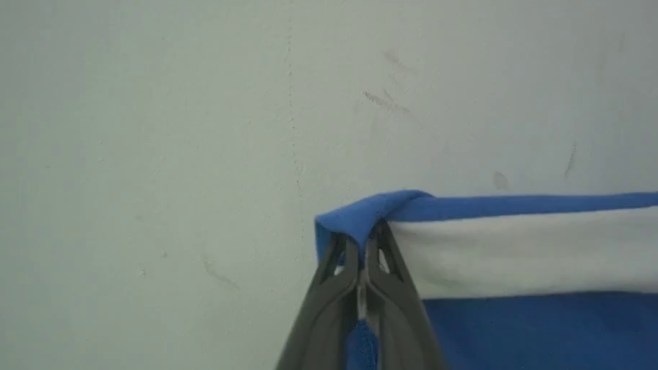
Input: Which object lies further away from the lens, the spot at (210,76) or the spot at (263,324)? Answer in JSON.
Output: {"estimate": "spot at (263,324)"}
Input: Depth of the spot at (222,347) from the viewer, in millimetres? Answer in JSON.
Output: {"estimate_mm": 202}
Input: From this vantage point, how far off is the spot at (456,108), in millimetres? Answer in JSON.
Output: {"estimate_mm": 179}
